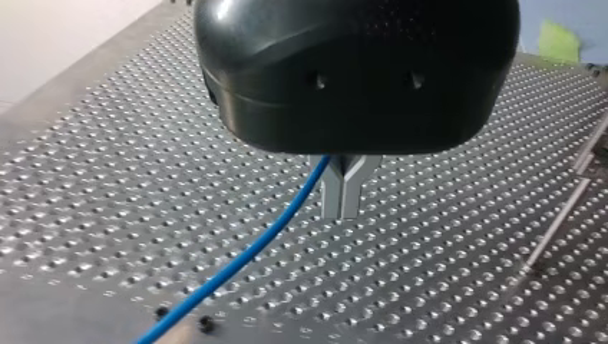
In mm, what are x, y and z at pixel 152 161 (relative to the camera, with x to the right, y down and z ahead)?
(-153, -24, 427)

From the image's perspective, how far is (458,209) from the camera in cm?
42.5

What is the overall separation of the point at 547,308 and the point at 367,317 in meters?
0.146

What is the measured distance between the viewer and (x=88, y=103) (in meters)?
0.491

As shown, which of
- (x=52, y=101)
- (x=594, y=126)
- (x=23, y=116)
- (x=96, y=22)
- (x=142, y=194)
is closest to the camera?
(x=142, y=194)

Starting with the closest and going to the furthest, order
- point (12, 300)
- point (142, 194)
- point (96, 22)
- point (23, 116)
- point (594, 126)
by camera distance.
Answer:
point (12, 300), point (142, 194), point (23, 116), point (594, 126), point (96, 22)

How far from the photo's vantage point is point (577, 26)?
2.924 feet

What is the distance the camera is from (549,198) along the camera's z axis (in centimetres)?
46.3

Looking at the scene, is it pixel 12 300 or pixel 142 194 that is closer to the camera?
pixel 12 300

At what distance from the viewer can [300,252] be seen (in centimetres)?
35.7

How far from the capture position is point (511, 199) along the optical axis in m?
0.449

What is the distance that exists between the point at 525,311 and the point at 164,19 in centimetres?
66.5

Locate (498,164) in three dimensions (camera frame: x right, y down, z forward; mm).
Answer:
(217, -25, 500)

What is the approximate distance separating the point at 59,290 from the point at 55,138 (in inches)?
7.69

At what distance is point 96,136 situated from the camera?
0.447 metres

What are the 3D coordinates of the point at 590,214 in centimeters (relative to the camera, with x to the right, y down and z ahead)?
(28.7, 2.9, 44.7)

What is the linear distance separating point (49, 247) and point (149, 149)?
0.467 ft

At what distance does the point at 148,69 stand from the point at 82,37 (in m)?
1.073

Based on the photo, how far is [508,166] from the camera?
49.8 centimetres

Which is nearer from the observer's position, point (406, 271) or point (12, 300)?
point (12, 300)

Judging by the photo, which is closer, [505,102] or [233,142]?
[233,142]

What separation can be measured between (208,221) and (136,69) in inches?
11.88

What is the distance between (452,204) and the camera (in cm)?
43.1
